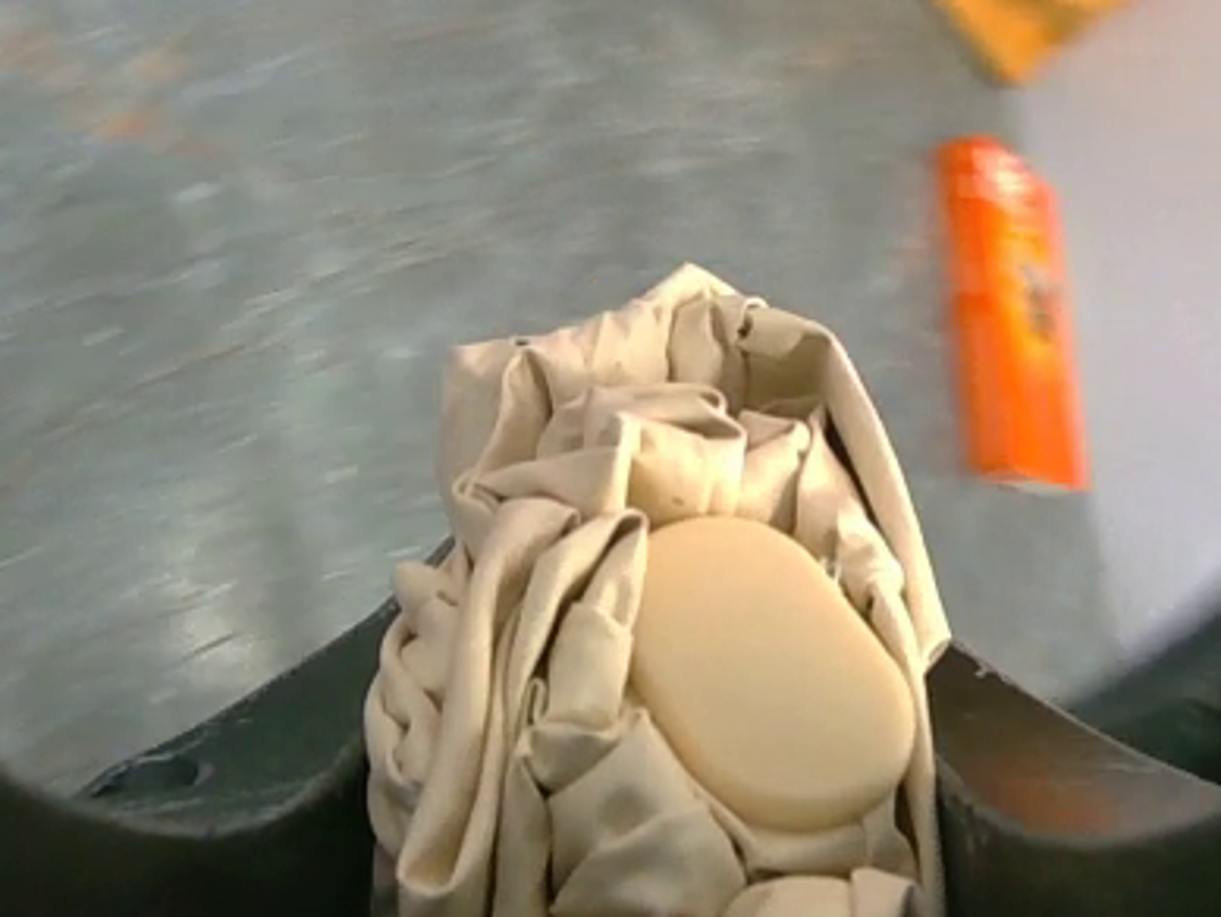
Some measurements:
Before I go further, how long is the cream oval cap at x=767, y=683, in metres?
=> 0.025 m.
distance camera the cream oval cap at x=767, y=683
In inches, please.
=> 3.3 in.
